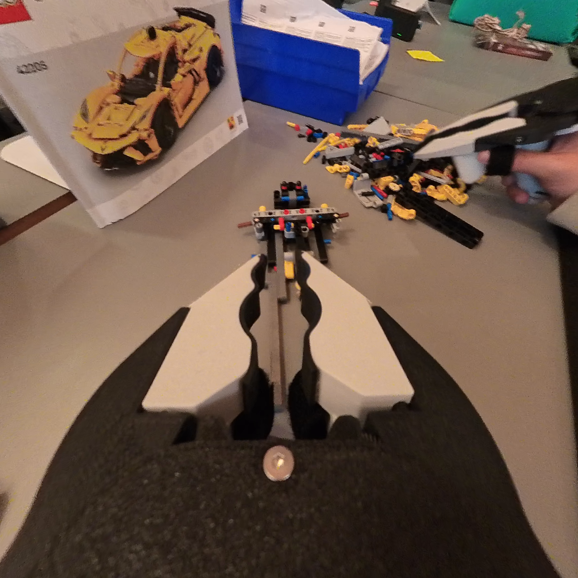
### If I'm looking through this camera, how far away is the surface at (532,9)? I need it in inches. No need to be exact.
32

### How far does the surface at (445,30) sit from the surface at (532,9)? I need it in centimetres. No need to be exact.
26

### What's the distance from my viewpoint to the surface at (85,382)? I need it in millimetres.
189

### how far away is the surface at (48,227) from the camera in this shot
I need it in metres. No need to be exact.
0.26

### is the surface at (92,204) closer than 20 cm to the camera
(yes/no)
no

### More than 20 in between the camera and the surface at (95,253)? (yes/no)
no

